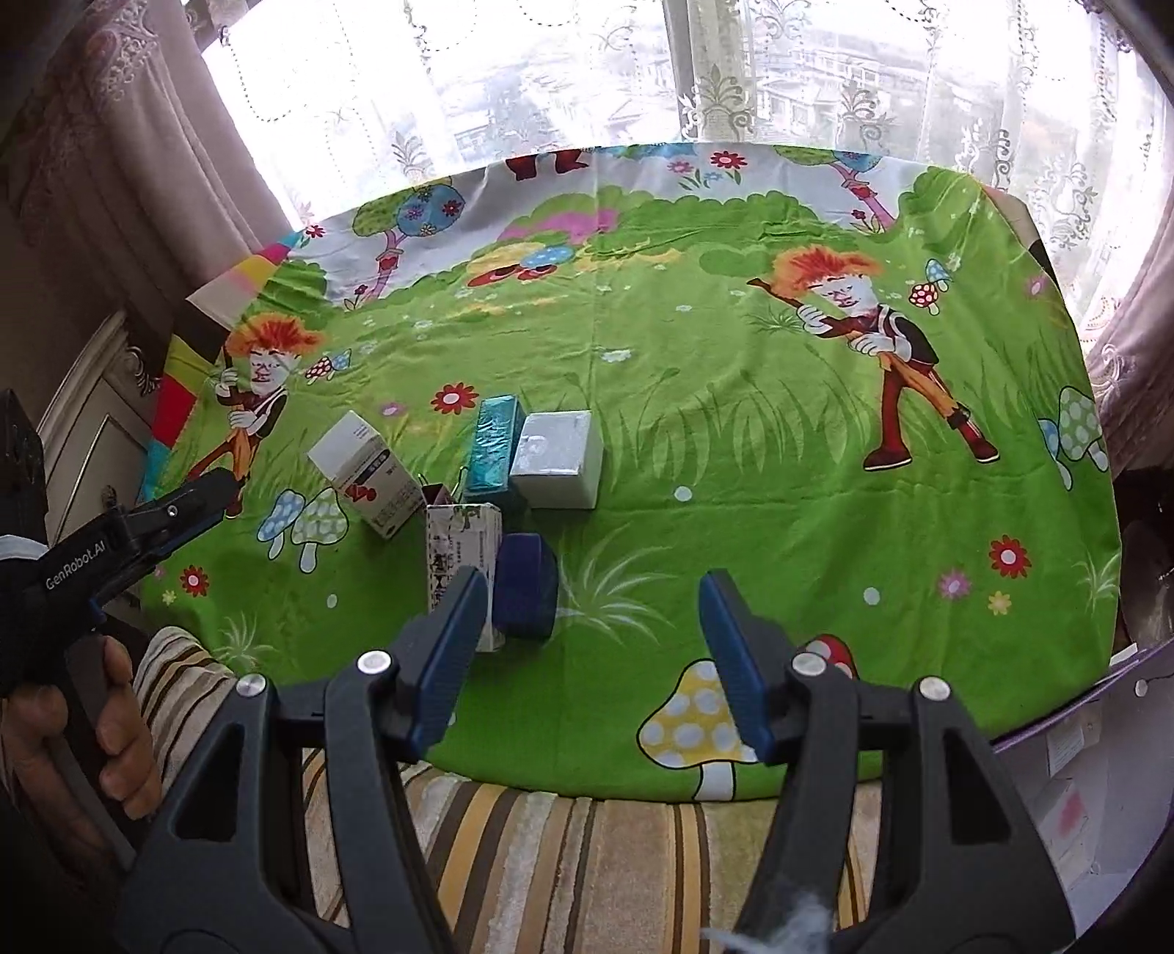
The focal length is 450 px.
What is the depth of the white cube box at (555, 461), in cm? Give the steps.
Physical size: about 5.5 cm
Edge pixels: (555, 508), (557, 411)
Size in pixels = sqrt((557 - 555)^2 + (508 - 411)^2) = 97 px
Distance from the camera = focal length * physical size / size in pixels = 450 * 5.5 / 97 = 25.5 cm
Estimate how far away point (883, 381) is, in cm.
26.8
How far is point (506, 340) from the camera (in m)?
0.36
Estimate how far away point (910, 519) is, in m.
0.21
